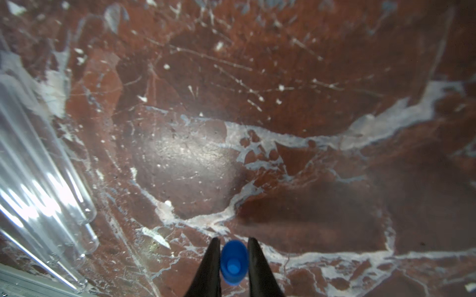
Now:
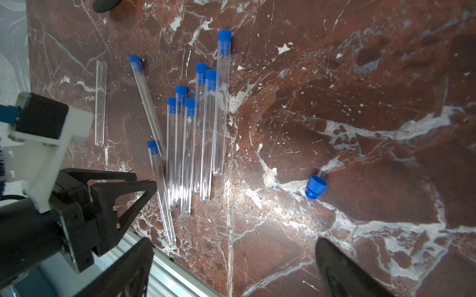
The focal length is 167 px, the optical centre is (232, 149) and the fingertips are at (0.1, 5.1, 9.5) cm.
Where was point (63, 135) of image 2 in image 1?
out of view
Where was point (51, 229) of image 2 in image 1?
out of view
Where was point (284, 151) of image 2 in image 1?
[173, 177]
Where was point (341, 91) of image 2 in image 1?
[239, 58]
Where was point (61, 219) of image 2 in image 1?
out of view
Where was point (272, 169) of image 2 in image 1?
[164, 202]
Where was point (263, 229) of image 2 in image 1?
[181, 267]
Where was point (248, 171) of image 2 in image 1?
[132, 207]
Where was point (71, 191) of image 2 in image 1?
out of view
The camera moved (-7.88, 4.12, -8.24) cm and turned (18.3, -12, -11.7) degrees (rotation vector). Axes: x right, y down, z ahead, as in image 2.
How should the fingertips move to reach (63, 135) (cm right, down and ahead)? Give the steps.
Same point in image 1: out of view, so can't triangulate
Estimated depth ≈ 14.8 cm
Right of the camera = (x − centre x) × depth ÷ focal length = (63 − 232) × 14.8 ÷ 167 = -15.0 cm
Down from the camera = (y − centre y) × depth ÷ focal length = (135 − 149) × 14.8 ÷ 167 = -1.2 cm
From the fingertips = (right, down, depth) − fingertips = (-15.0, -1.2, 14.8) − (0.1, 5.1, 9.5) = (-15.1, -6.3, 5.3) cm
Between the fingers? no
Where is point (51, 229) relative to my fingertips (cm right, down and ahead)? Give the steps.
Same point in image 1: out of view, so can't triangulate
Estimated depth ≈ 15.0 cm
Right of the camera ≈ -16.2 cm
Down from the camera ≈ 6.8 cm
From the fingertips = (right, down, depth) − fingertips = (-16.2, 6.8, 15.0) − (0.1, 5.1, 9.5) = (-16.3, 1.7, 5.5) cm
Between the fingers? no
